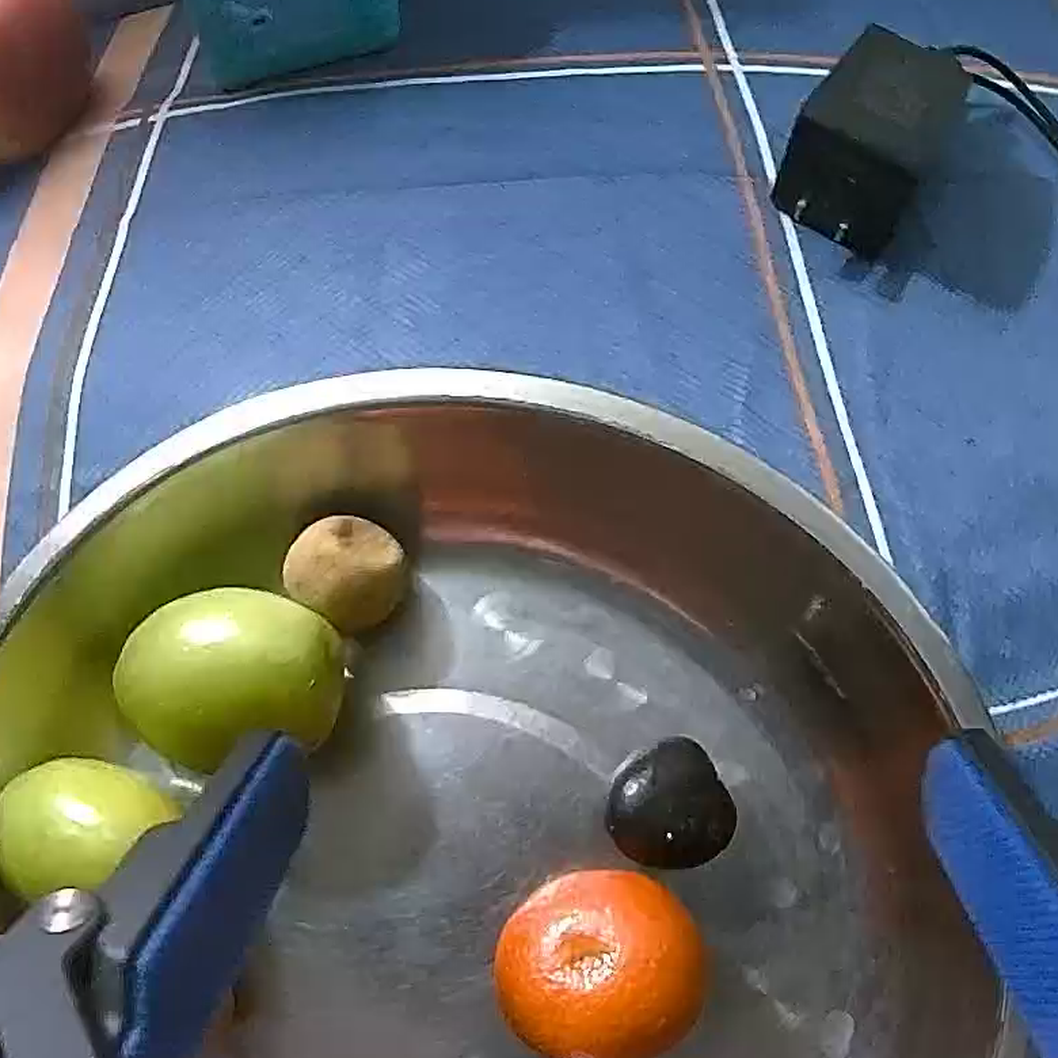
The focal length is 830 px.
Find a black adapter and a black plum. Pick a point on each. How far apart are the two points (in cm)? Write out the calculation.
Black adapter: pixel (874, 125), depth: about 20.2 cm
Black plum: pixel (670, 811), depth: about 15.3 cm
Gap in the image plane: about 17.4 cm
Depth gap = 20.2 - 15.3 = 4.9 cm
Total distance = sqrt(gap in the image plane^2 + depth gap^2) = sqrt(17.4^2 + 4.9^2) = 18.1 cm
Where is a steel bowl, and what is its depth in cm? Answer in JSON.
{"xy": [625, 585], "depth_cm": 18.5}
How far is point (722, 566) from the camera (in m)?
0.176
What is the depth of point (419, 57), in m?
0.256
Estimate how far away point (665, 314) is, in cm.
21.8
